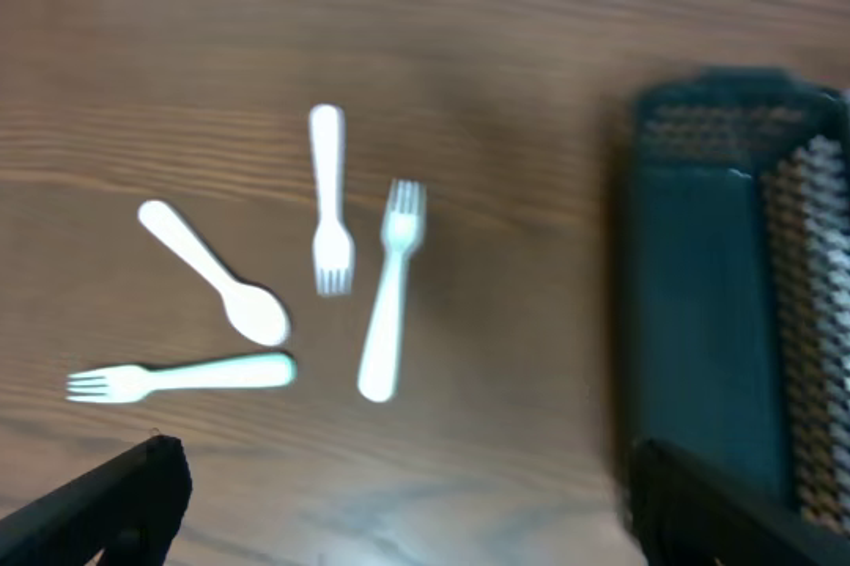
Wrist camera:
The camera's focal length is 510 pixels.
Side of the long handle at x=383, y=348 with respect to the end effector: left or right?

left

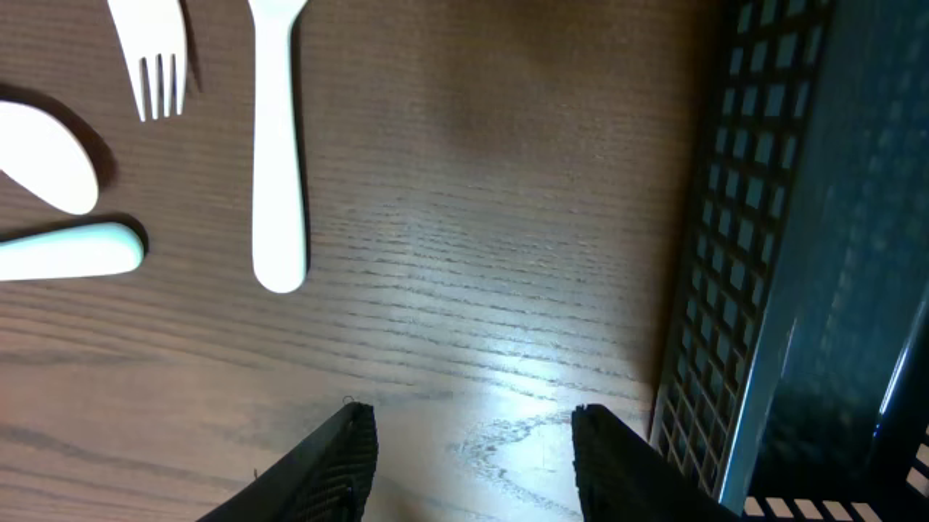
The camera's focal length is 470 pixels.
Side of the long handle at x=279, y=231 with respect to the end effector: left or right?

left

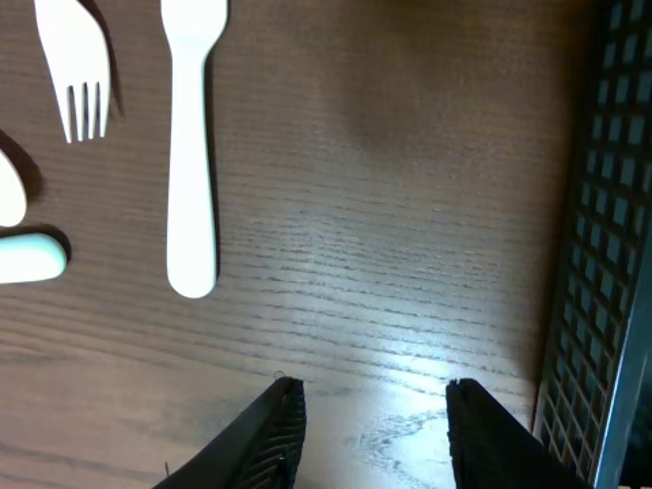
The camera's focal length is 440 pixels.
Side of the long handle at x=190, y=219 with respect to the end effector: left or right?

left

